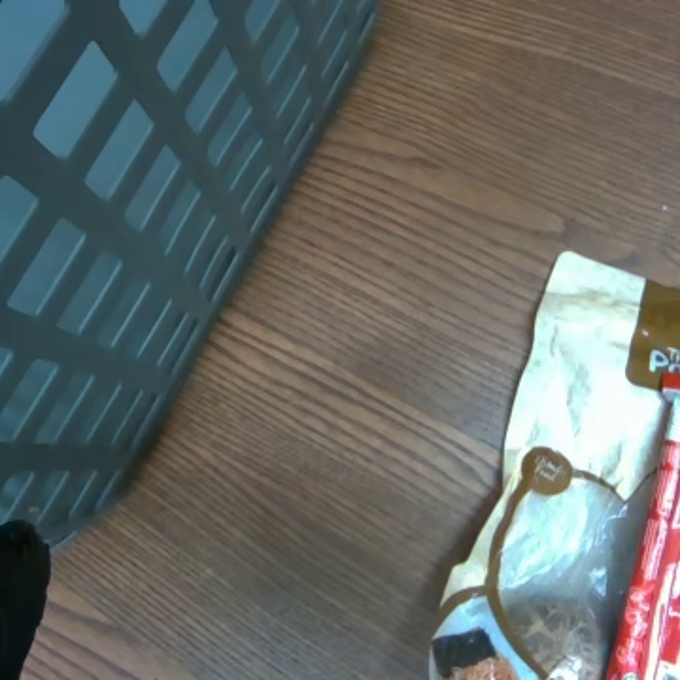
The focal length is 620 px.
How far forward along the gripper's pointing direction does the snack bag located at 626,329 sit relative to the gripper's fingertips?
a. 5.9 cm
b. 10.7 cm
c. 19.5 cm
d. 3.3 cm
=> c
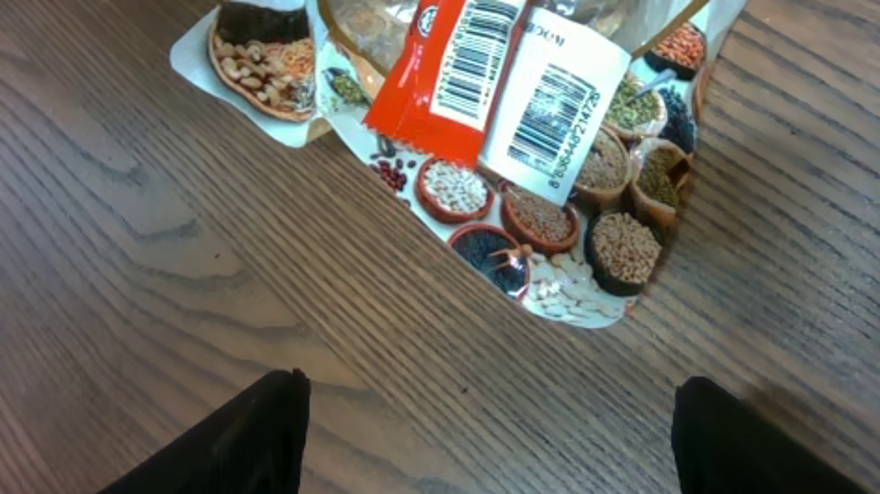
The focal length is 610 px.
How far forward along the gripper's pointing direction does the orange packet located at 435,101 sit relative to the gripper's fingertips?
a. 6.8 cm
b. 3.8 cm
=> a
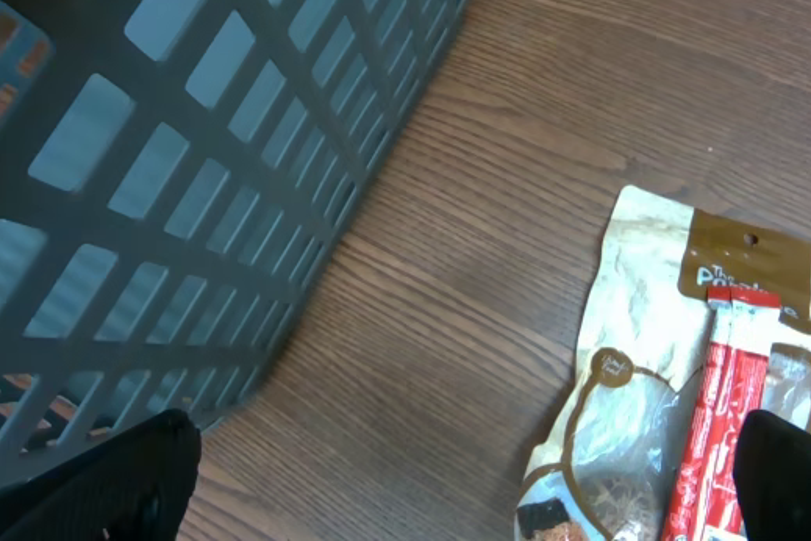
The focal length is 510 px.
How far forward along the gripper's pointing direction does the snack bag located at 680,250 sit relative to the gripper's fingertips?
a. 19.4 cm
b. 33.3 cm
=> a
